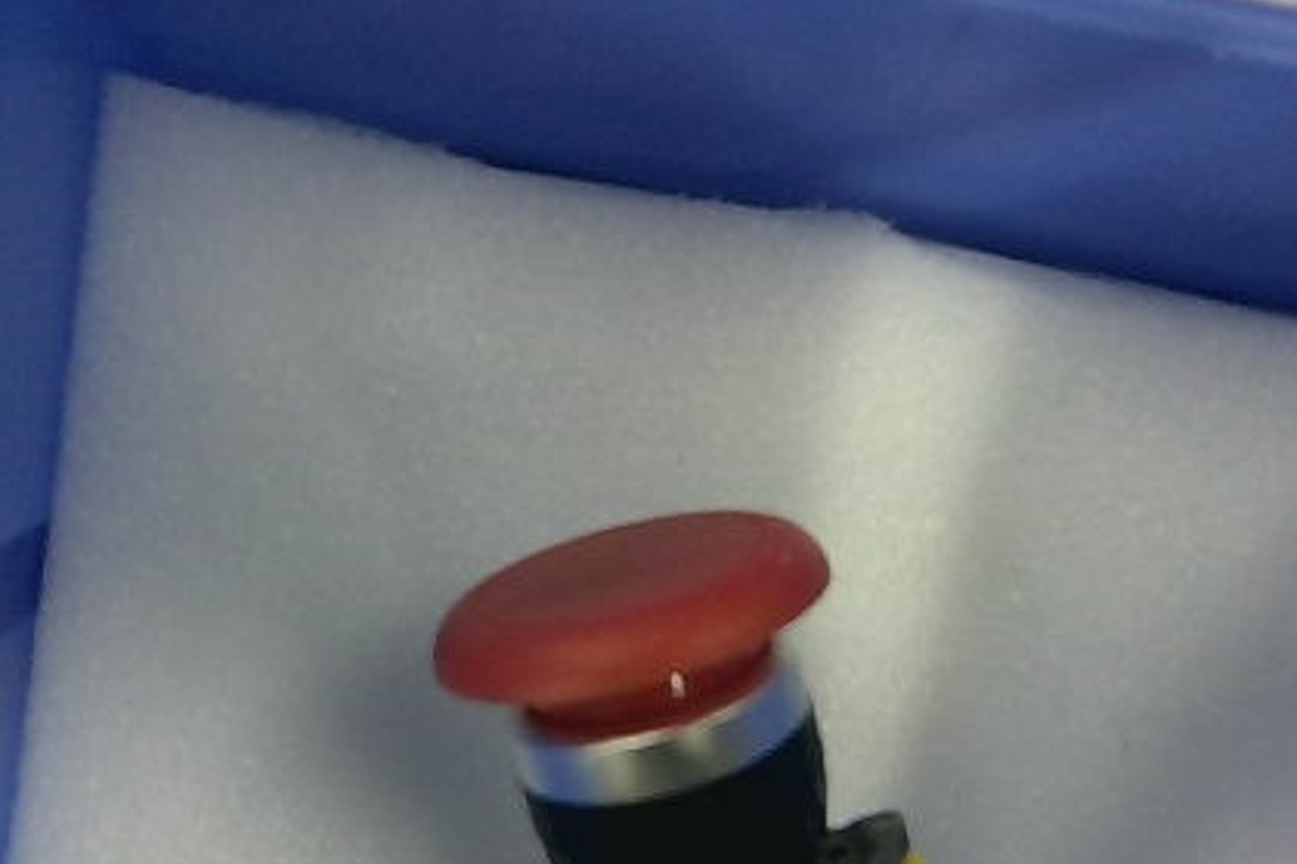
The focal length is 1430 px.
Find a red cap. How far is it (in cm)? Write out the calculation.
Location: (633, 630)
Endpoints: (437, 672), (824, 586)
Apparent size = sqrt((824 - 437)^2 + (672 - 586)^2) = 396 px
Actual size ≈ 3.9 cm
Depth = focal length * actual size / apparent size = 1430 * 3.9 / 396 = 14.1 cm
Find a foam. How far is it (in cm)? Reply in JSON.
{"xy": [1146, 639], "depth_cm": 17.9}
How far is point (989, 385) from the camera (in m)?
0.173
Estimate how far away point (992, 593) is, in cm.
17.8
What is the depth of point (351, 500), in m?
0.176
